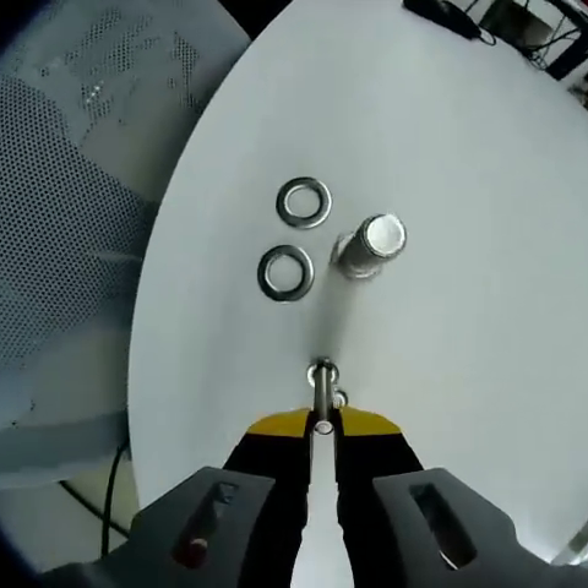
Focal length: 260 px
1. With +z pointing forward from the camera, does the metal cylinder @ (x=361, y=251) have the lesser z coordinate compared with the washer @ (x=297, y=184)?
yes
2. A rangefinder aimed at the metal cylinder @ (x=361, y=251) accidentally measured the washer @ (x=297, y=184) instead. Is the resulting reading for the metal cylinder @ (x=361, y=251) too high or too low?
too high
